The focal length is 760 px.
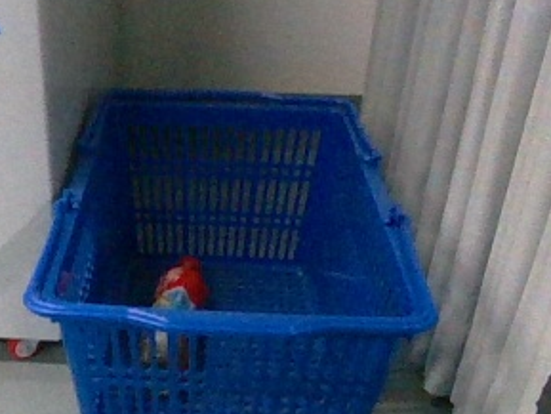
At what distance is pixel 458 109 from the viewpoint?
2.725ft

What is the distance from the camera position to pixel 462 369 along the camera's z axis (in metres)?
0.83

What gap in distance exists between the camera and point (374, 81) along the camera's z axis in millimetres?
1105

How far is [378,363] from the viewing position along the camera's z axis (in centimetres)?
66.3

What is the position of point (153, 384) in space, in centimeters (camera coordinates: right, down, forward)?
(-11.4, 16.6, 69.8)

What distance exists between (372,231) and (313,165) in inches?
10.23

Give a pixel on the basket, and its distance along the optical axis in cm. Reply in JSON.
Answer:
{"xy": [218, 411], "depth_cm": 72.3}

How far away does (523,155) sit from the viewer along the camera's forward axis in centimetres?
67.8

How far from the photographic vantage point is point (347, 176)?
89.2cm

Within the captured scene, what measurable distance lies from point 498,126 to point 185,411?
1.273 ft

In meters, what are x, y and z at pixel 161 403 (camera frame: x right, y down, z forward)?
(-0.110, 0.189, 0.717)

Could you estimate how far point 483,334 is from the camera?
766 millimetres

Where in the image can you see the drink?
(178,289)

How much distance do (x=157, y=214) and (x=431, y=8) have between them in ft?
1.42

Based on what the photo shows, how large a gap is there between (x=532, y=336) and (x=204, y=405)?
29.6cm

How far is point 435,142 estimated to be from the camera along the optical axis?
905mm
